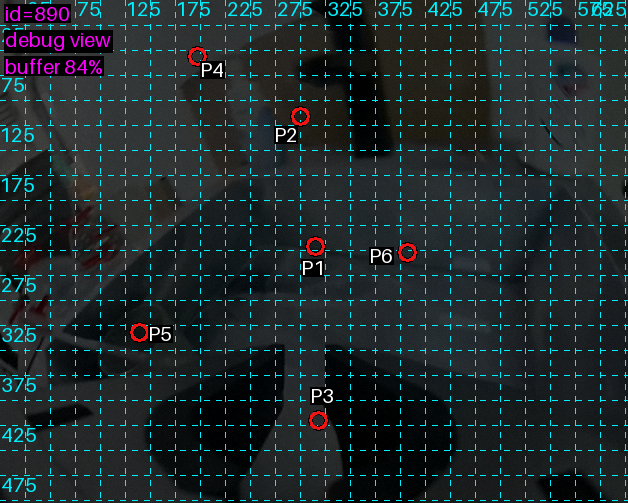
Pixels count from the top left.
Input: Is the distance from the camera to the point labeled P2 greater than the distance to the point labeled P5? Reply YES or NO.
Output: YES
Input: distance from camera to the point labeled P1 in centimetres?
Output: about 35.1 cm
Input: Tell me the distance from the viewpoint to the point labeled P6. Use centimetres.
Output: about 27.7 cm
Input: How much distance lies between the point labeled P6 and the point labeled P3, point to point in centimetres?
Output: about 21.3 cm
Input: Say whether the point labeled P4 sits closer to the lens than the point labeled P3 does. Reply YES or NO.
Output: NO
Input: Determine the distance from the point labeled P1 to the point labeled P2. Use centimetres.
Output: about 22.6 cm
